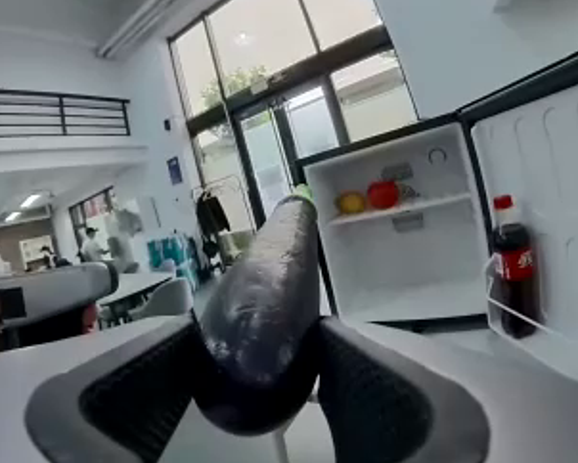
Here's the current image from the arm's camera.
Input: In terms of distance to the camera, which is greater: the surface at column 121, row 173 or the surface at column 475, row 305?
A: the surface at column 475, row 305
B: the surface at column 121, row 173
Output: B: the surface at column 121, row 173
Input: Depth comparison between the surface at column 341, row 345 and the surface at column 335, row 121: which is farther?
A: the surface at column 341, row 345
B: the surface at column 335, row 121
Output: B: the surface at column 335, row 121
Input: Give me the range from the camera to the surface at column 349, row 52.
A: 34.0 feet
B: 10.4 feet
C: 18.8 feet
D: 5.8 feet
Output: B: 10.4 feet
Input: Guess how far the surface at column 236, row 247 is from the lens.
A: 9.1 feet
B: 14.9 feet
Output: B: 14.9 feet
